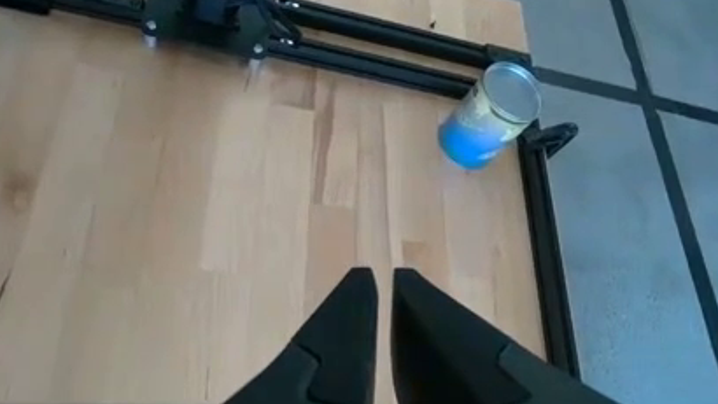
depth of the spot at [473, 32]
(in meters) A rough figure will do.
Around 0.73 meters.
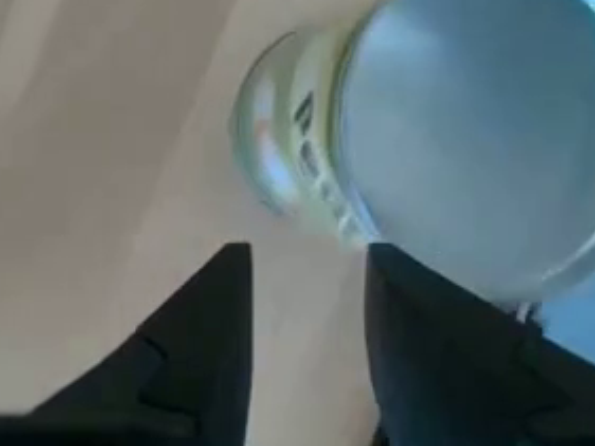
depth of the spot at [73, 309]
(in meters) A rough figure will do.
Around 0.21 meters.
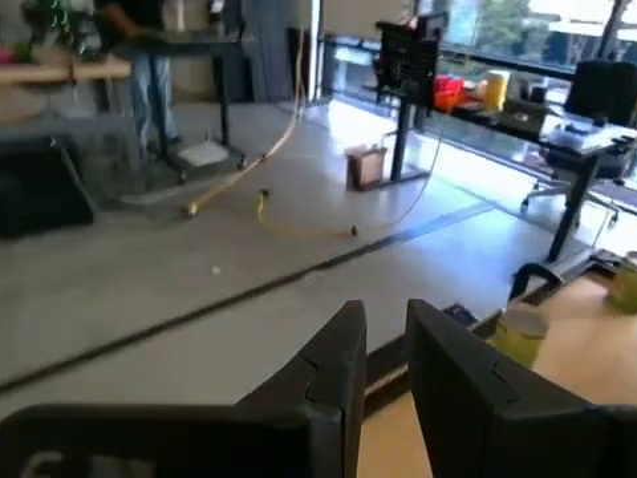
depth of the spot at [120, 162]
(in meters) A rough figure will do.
Around 3.03 meters.
